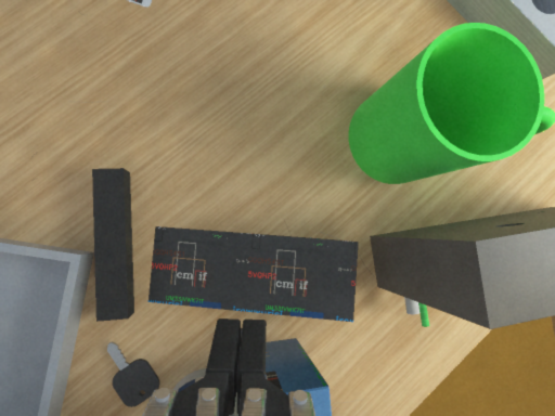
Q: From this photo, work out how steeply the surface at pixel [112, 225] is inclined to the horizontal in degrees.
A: 0
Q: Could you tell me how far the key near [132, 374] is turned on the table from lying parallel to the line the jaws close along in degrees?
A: 56
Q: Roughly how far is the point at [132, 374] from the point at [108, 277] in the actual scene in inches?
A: 2.8
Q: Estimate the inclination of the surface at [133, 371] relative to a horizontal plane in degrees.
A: 1
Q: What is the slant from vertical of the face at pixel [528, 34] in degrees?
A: 0
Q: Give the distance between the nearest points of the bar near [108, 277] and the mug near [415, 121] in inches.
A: 6.5
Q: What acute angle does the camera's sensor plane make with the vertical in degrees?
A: 81
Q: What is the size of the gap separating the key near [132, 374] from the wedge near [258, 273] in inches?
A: 1.3
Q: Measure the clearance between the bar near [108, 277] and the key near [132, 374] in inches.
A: 0.7
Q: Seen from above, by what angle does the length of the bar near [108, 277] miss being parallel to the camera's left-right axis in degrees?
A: 87
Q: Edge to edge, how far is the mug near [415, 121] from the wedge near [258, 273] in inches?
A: 2.1
